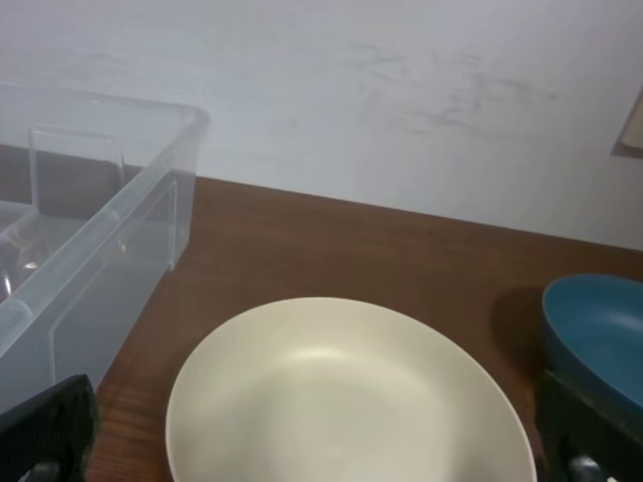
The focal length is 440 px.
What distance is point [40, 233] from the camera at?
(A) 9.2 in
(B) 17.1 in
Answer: (B)
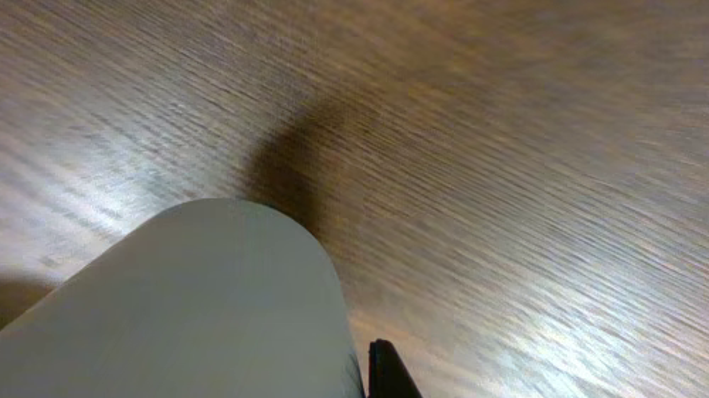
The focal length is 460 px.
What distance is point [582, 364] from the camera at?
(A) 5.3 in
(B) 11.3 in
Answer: (A)
